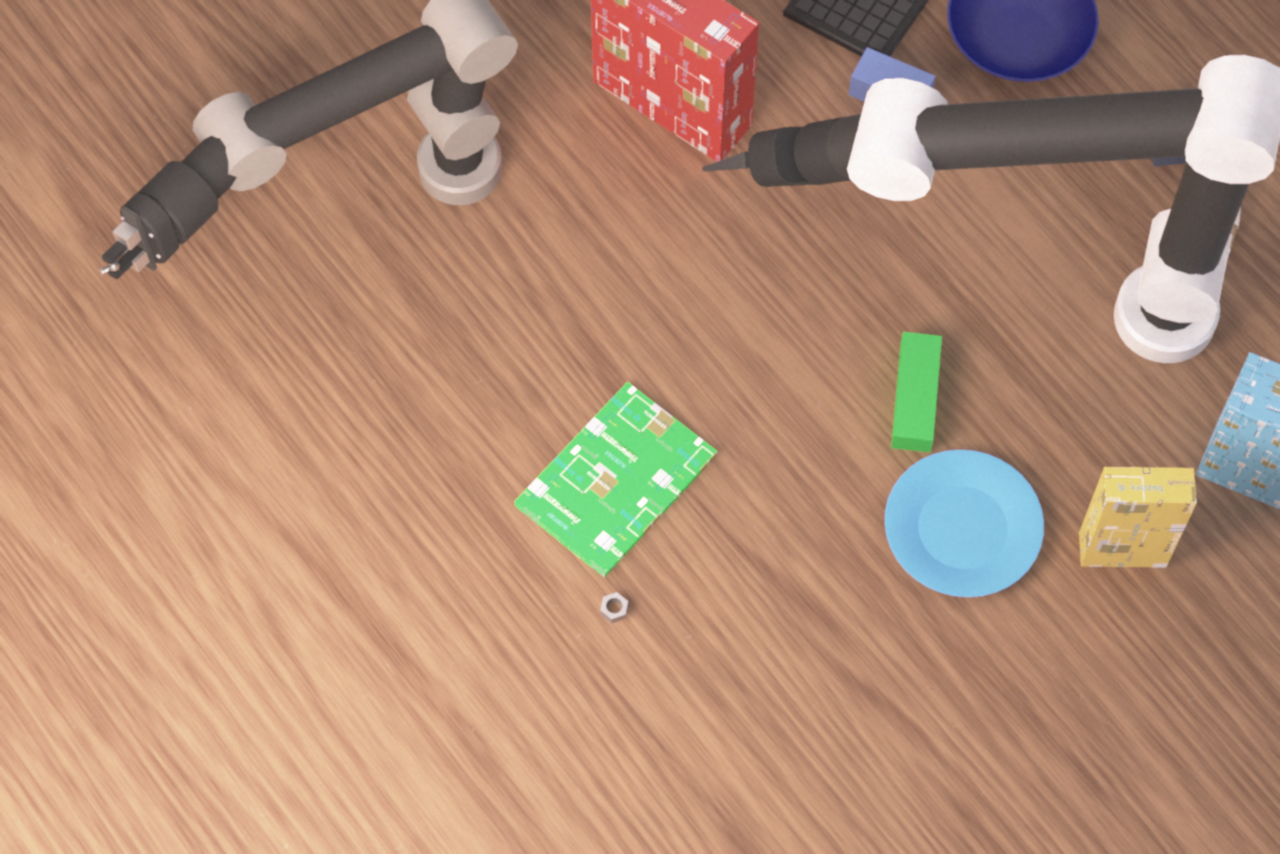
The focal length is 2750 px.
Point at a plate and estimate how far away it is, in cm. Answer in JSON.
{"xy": [964, 523], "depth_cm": 284.4}
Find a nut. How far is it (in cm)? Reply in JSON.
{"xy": [610, 600], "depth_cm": 280.4}
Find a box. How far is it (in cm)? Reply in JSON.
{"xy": [680, 66], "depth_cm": 290.3}
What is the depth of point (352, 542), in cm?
284.0
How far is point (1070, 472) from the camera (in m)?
2.87
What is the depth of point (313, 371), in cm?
292.1
